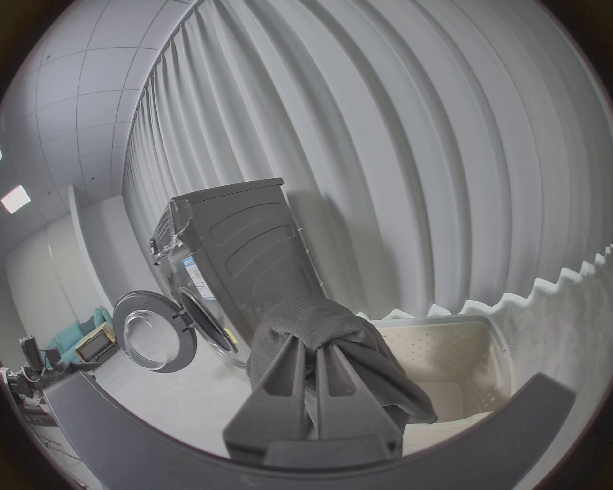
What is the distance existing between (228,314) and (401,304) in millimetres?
821

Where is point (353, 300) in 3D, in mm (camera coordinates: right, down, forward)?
(258, 313, 886)

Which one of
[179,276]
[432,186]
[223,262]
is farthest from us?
[432,186]

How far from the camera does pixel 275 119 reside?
64.8 cm

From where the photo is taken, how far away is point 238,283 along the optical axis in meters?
0.38

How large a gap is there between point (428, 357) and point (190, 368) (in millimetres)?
1453

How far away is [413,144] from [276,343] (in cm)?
72.8

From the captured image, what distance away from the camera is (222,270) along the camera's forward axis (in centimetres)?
35.3

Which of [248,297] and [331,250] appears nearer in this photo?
[248,297]

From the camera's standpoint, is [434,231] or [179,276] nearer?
[179,276]

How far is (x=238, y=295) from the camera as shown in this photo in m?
0.38

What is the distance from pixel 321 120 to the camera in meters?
0.57

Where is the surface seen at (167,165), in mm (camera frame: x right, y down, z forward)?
(-1260, -711, 1123)

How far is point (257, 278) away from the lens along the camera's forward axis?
0.43 metres

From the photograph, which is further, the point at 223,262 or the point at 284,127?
the point at 284,127

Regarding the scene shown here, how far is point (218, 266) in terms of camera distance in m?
0.35

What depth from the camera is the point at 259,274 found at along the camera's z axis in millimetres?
442

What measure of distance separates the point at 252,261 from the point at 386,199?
1.817 ft

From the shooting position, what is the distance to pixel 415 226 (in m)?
0.57

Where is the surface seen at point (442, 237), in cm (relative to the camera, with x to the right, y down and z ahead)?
(54.6, -2.9, 55.4)

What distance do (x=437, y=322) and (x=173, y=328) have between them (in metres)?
1.01

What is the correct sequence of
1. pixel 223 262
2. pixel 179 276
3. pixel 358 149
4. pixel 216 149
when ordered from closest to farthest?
pixel 223 262, pixel 179 276, pixel 358 149, pixel 216 149

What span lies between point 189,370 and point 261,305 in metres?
1.14
